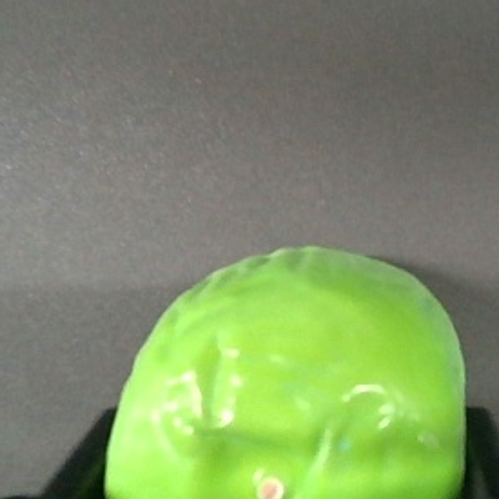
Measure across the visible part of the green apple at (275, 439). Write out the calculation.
Actual span: about 6.0 cm
Edges: (111, 439), (463, 439)
Apparent span = 463 - 111 = 352 px
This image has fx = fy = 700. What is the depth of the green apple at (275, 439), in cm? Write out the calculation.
Depth = focal length * actual span / apparent span = 700 * 6.0 / 352 = 11.9 cm
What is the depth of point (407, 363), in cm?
11.9
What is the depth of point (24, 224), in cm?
18.1
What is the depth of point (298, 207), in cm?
17.7
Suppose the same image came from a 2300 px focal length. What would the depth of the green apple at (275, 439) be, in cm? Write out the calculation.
Depth = focal length * actual span / apparent span = 2300 * 6.0 / 352 = 39.2 cm
